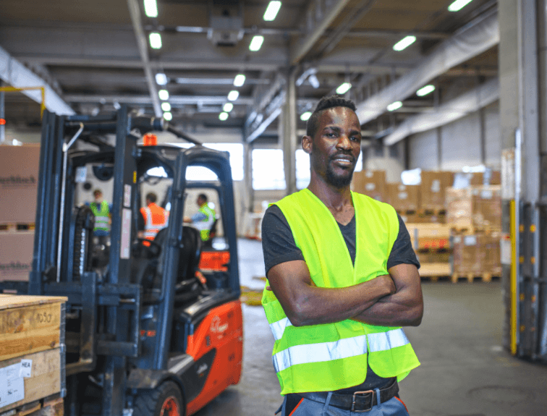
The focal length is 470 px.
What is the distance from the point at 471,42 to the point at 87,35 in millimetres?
9584

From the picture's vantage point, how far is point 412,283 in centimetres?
167

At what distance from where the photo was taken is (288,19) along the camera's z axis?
12.0 m

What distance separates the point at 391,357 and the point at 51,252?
7.67 ft

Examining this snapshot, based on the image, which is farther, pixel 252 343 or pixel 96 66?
pixel 96 66

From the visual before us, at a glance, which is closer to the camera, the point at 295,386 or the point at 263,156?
the point at 295,386

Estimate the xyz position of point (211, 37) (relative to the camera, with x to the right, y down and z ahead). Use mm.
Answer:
(-1496, -4112, 11367)

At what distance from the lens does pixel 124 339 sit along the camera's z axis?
3020 mm

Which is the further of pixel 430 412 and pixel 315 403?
pixel 430 412

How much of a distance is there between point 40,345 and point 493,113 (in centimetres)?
1759

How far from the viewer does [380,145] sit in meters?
26.0

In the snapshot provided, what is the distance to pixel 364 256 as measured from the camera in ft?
5.26

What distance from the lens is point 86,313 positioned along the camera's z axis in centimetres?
291

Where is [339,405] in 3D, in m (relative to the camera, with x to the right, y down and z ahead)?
(0.21, 0.63, 1.50)

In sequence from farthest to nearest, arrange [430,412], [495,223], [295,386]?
[495,223] > [430,412] > [295,386]

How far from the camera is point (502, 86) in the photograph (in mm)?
5812

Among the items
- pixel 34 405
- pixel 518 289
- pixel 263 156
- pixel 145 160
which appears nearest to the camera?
pixel 34 405

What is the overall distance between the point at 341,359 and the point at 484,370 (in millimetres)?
4317

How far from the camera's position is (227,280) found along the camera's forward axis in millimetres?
4531

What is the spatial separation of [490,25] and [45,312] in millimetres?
10582

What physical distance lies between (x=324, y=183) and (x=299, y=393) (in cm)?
73

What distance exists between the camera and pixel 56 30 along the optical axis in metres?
12.2

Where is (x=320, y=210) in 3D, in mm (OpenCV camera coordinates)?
(165, 8, 1660)
